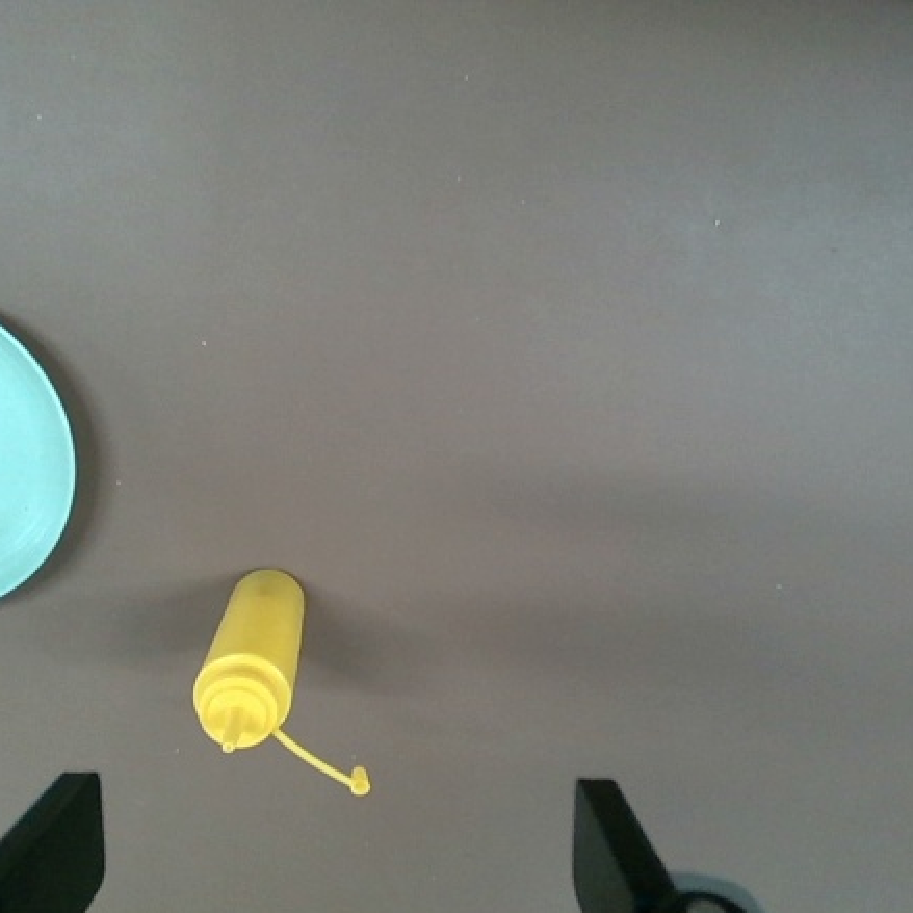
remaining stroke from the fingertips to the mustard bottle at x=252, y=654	9.0 in.
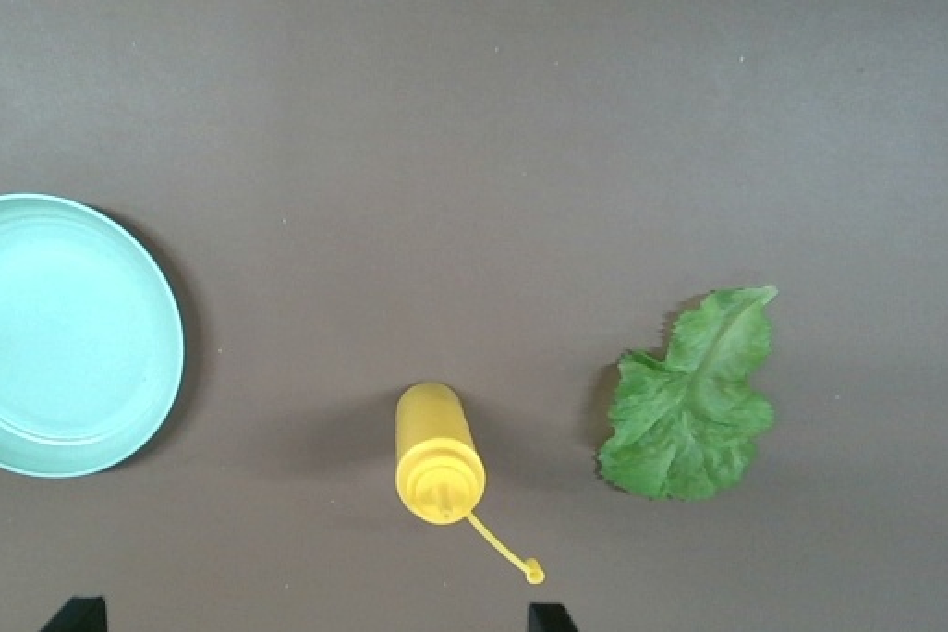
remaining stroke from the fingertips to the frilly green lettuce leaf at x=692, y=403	13.2 in.
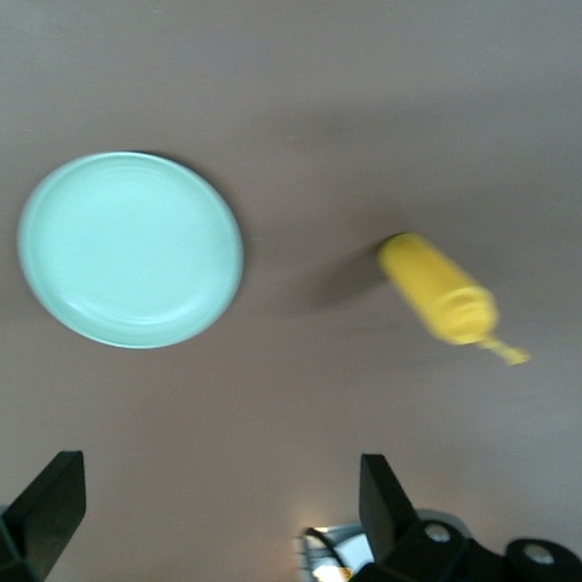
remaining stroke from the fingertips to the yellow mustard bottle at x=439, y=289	8.7 in.
